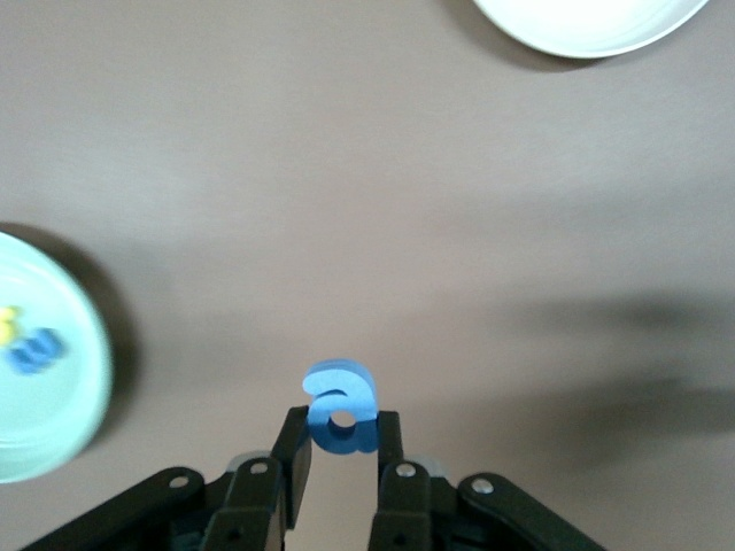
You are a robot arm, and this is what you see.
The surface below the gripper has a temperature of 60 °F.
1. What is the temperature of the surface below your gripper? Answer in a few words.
60 °F
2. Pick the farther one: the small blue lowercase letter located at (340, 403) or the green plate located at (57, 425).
the green plate
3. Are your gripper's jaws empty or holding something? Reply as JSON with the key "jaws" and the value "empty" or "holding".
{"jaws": "holding"}
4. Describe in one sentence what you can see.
My black gripper holds a small blue character-shaped piece above a plain greyish surface, with a turquoise dish holding blue and yellow pieces on the left and part of a white dish at the top right.
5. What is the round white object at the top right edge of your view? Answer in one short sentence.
It is a white plate or shallow dish, only partly in view.
